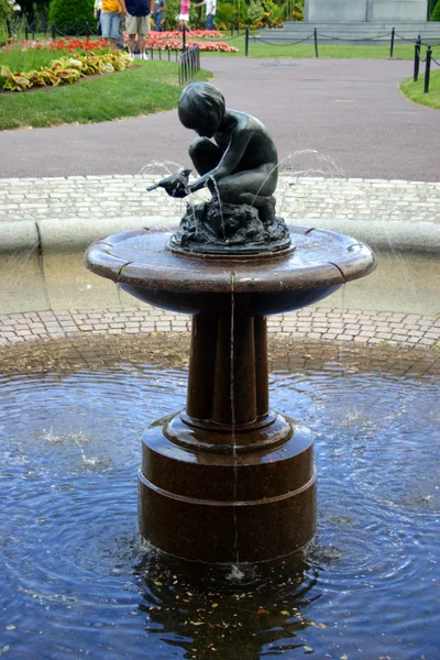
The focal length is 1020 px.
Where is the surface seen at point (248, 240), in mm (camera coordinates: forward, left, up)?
(4438, -122, 389)

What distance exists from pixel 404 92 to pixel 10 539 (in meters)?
18.4

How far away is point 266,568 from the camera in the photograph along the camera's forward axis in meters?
4.50

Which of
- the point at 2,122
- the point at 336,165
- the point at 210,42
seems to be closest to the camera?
the point at 336,165

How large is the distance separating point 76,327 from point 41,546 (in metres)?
3.40

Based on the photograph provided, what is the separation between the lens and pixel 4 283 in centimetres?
816

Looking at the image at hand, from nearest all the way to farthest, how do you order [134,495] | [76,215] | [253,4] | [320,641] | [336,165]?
[320,641]
[134,495]
[76,215]
[336,165]
[253,4]

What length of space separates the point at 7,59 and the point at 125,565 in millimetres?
16197

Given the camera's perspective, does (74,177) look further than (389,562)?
Yes

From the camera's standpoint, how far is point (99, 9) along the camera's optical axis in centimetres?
2377

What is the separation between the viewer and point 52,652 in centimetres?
388

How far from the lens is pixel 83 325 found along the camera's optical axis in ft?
26.1

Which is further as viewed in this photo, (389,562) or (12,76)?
(12,76)

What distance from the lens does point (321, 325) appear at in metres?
7.97

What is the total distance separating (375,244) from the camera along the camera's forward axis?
8117 mm

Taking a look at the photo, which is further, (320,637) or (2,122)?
(2,122)

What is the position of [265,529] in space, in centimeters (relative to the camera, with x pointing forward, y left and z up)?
(450, -20, -88)

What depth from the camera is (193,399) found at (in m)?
4.69

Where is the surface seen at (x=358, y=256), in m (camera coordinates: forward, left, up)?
(4.45, -0.60, 0.32)

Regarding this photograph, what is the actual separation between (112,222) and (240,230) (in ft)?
12.9

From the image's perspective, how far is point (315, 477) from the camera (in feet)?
15.6

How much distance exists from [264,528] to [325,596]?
16.0 inches

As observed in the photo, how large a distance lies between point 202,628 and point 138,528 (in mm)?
878
